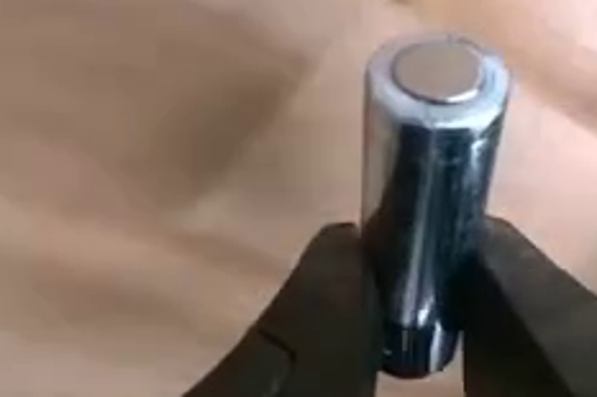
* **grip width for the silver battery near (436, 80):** 13 mm
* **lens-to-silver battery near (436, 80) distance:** 82 mm
